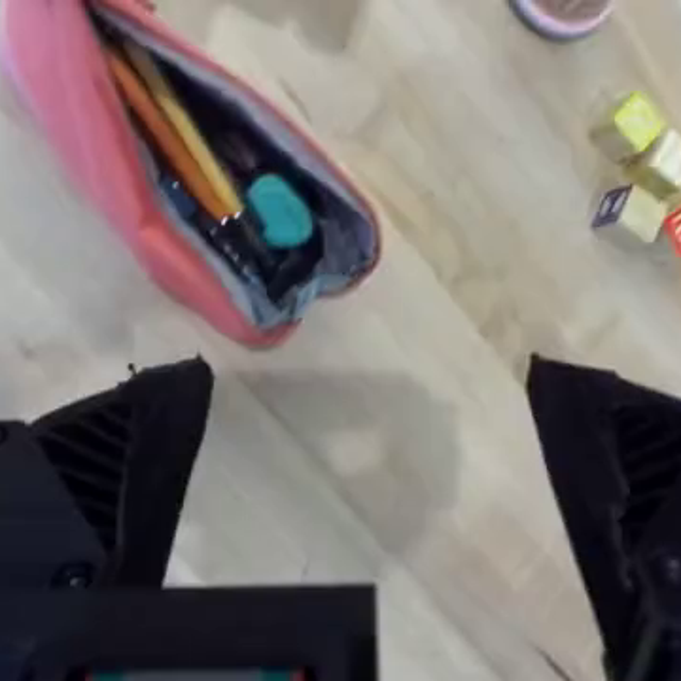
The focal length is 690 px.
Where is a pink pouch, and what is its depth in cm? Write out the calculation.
Location: (52, 50)
Endpoints: (108, 214), (241, 82)
Apparent span = sqrt((241 - 108)**2 + (214 - 82)**2) = 187 px
Physical span ~ 8.9 cm
Depth = focal length * physical span / apparent span = 690 * 8.9 / 187 = 32.8 cm
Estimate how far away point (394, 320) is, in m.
0.432
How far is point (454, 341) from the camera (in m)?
0.443
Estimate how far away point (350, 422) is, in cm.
42.3
